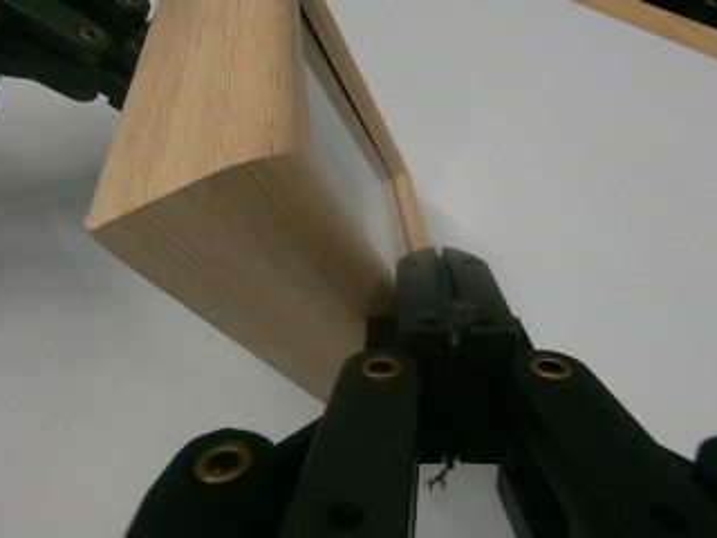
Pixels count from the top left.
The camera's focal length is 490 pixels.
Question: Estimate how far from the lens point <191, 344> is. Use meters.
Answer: 0.185 meters

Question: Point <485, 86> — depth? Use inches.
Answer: 11.5 inches

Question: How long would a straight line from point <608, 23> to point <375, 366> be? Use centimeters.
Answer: 37.8 centimeters

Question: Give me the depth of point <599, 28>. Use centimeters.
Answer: 33.9 centimeters

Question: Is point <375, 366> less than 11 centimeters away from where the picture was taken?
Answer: yes

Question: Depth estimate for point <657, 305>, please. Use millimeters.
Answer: 188 millimeters

